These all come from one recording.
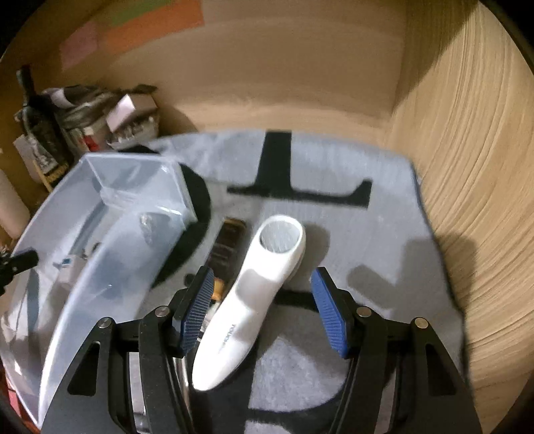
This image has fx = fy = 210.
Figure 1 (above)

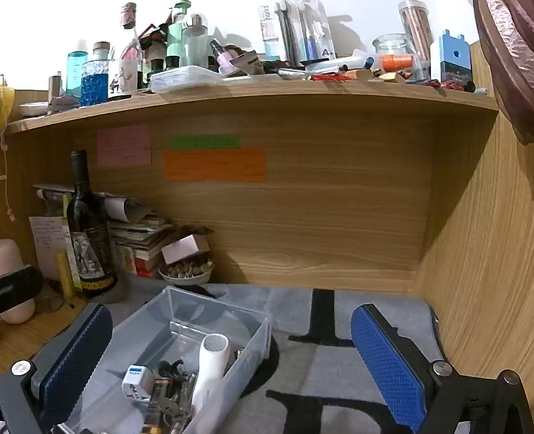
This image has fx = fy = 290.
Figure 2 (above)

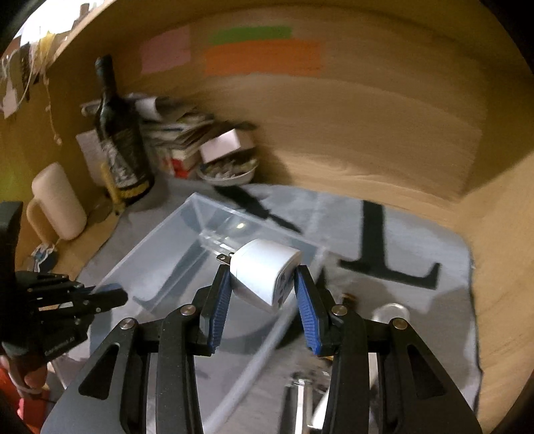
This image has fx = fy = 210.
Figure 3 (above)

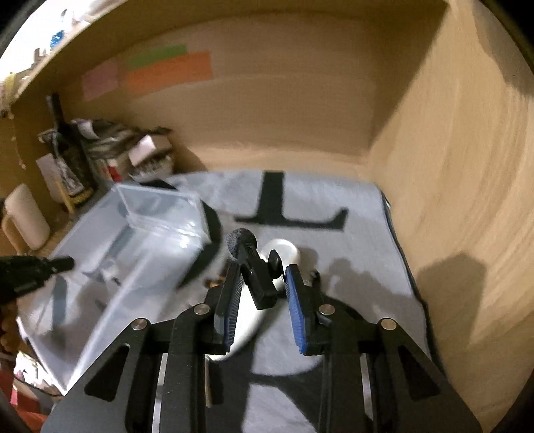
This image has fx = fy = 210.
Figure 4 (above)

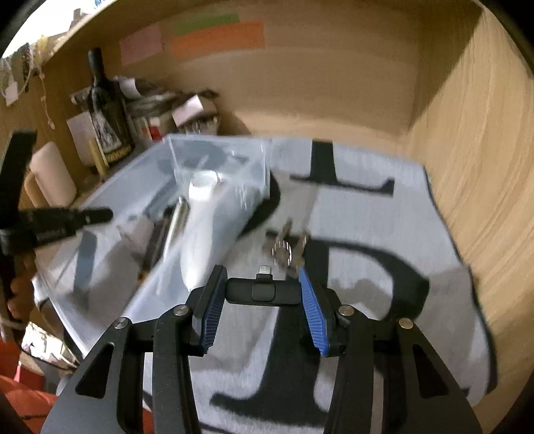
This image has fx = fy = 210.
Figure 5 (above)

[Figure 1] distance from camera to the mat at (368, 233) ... 7.4 inches.
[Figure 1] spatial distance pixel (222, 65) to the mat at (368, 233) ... 12.7 inches.
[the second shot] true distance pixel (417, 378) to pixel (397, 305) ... 16.9 inches.
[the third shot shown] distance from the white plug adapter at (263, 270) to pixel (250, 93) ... 12.8 inches.
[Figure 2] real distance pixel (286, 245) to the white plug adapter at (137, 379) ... 14.6 inches.
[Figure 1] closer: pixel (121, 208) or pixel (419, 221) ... Pixel (419, 221).
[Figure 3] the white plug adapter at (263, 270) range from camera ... 4.1 inches.
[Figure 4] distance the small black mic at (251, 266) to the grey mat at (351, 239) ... 8.0 inches.
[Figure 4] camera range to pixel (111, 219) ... 11.2 inches.
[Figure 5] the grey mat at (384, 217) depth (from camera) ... 9.3 inches.
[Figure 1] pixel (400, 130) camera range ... 9.7 inches.
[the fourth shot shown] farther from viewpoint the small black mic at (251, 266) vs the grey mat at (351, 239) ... The grey mat.
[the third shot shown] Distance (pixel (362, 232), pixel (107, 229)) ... 17.6 inches.
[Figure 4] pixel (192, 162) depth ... 17.5 inches.
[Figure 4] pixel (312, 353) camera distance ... 2.5 inches.
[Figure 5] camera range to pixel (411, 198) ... 10.1 inches.
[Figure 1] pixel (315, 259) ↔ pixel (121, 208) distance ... 9.3 inches.
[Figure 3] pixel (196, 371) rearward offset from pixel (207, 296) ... 2.7 inches.
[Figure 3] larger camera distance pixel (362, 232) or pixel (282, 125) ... Pixel (282, 125).
